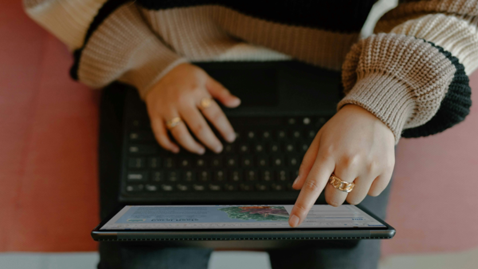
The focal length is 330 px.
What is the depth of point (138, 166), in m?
0.425
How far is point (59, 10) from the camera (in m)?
0.436
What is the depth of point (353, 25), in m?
0.408
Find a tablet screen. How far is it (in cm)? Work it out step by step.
Location: (237, 218)
Opposite edges: (102, 228), (384, 225)
Size in pixels = √((384 − 102)² + (228 − 225)²) = 282 px
Real size ≈ 27.6 cm
Depth = focal length × real size / size in pixels = 330 × 27.6 / 282 = 32.3 cm
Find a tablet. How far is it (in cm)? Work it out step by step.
Location: (240, 225)
Opposite edges: (93, 230), (389, 225)
Size in pixels = √((389 − 93)² + (230 − 225)²) = 296 px
Real size ≈ 27.8 cm
Depth = focal length × real size / size in pixels = 330 × 27.8 / 296 = 31.0 cm
